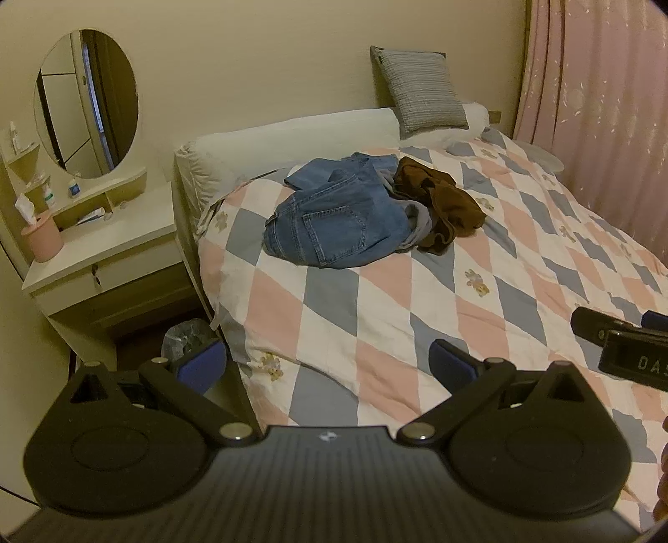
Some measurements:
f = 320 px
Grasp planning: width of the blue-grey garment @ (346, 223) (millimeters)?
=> Maybe 196 millimeters.
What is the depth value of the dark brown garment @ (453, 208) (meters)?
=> The depth is 0.736 meters.
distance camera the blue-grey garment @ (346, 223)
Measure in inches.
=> Close to 27.5 inches.
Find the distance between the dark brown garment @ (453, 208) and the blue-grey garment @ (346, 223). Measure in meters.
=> Close to 0.279 meters.
